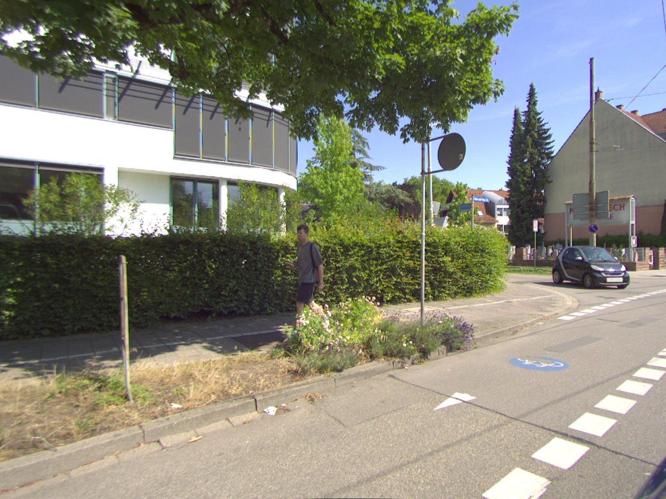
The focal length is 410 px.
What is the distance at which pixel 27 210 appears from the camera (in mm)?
10914

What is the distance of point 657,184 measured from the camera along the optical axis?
3589 centimetres

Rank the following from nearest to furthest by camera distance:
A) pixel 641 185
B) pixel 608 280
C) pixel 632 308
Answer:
pixel 632 308 < pixel 608 280 < pixel 641 185

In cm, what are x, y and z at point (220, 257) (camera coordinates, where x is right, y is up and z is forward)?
(-215, -15, 806)

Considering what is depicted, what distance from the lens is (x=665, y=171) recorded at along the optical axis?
3534 cm

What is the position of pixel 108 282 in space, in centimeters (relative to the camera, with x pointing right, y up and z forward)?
(-376, -52, 712)

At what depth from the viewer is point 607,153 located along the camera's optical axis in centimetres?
3955

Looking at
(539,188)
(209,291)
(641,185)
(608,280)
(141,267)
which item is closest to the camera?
(141,267)

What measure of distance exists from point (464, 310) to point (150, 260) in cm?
658

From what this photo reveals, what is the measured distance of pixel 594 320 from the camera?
322 inches

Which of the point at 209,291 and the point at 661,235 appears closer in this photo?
the point at 209,291

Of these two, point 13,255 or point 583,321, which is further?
point 583,321

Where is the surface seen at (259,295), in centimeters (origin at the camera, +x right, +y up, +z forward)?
(-148, -91, 857)

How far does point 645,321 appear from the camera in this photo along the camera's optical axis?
26.0ft

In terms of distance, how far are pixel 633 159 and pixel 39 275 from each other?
46.0 m

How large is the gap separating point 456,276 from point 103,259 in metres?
8.65

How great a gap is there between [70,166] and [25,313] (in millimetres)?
8749

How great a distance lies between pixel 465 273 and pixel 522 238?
1501 inches

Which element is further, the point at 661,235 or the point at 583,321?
the point at 661,235

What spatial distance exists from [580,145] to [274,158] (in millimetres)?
38043

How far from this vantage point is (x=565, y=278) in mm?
16440

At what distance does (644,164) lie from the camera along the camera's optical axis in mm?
36803

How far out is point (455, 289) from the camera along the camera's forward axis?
38.2 ft
